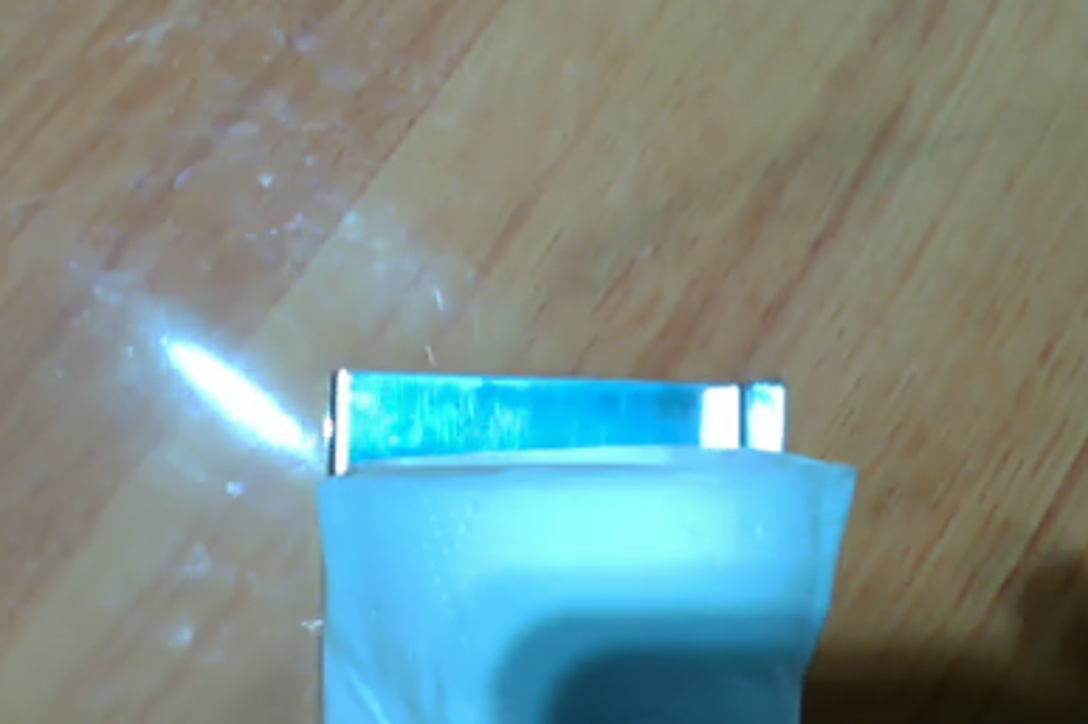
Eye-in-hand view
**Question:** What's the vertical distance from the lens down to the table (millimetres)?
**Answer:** 299

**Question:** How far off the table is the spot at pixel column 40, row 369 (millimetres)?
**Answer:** 0

